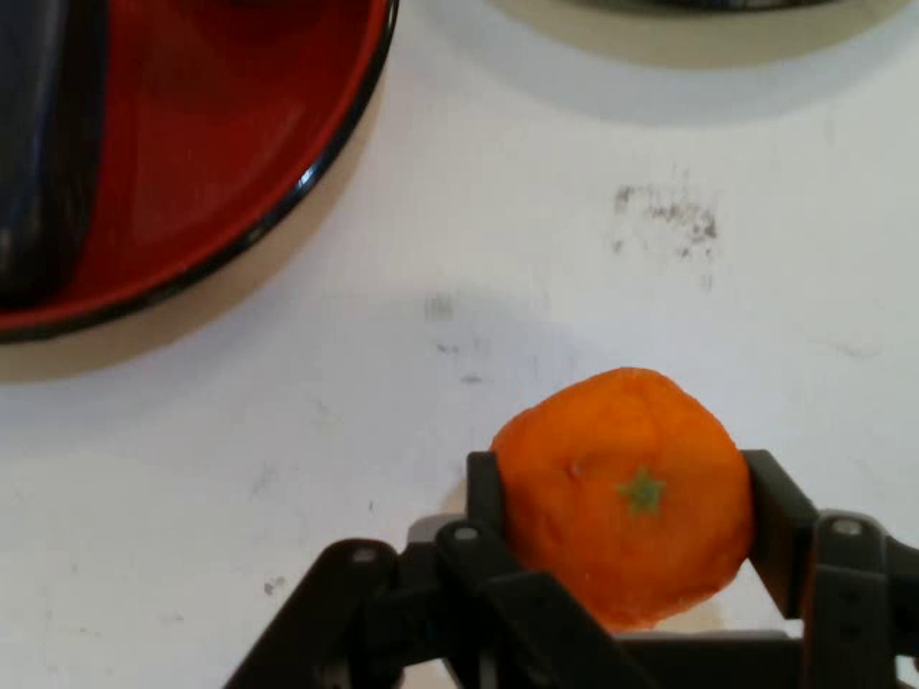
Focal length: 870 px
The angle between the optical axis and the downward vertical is 14 degrees.
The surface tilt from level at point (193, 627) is 0 degrees.
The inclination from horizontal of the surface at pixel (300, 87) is 15 degrees.
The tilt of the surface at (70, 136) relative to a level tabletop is 85 degrees.
